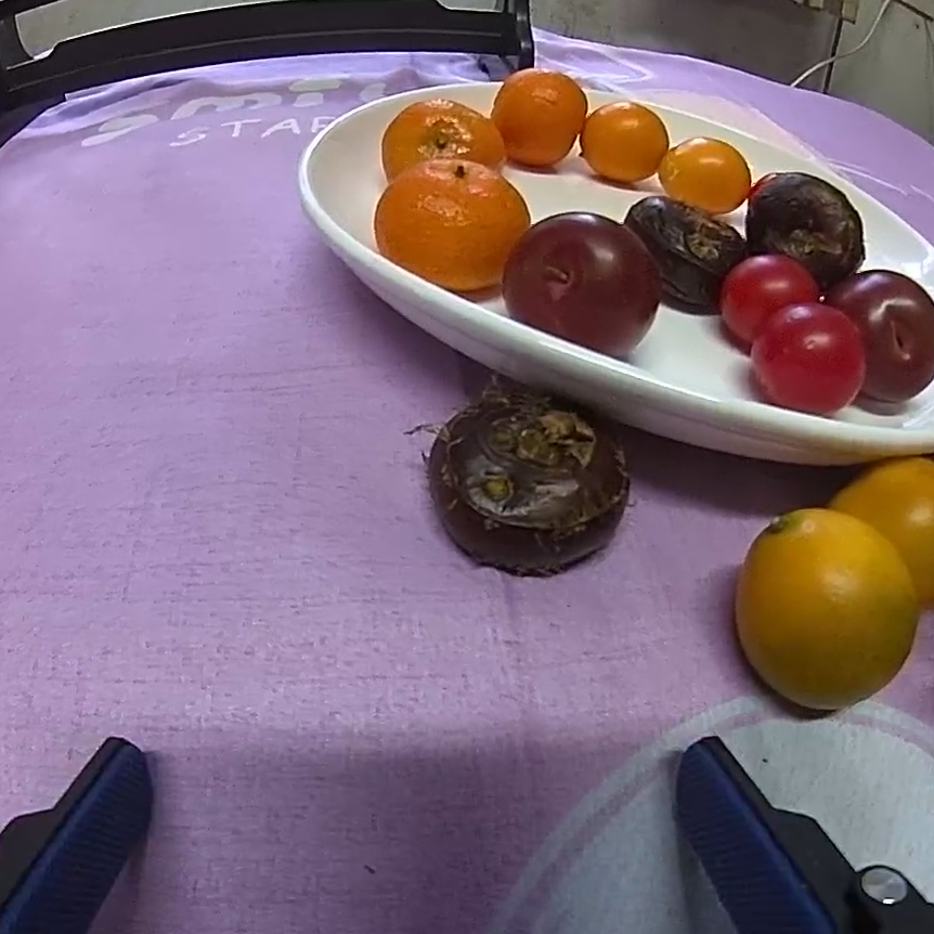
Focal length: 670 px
depth check: moving the purple printed cloth seen at column 51, row 458 to the orange fruit seen at column 828, row 615, does it go closer to the camera or farther from it? Format: JSON Answer: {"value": "closer"}
In the photo, does the orange fruit seen at column 828, row 615 lie right or left of the dark fruit seen at column 527, row 479? Format: JSON Answer: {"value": "right"}
in this photo, which way does the purple printed cloth seen at column 51, row 458 have to slide to end up at the dark fruit seen at column 527, row 479: right or left? Format: JSON Answer: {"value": "right"}
Which side of the white plate seen at column 707, row 410 is the purple printed cloth seen at column 51, row 458 on in the image, left or right? Format: JSON Answer: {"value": "left"}
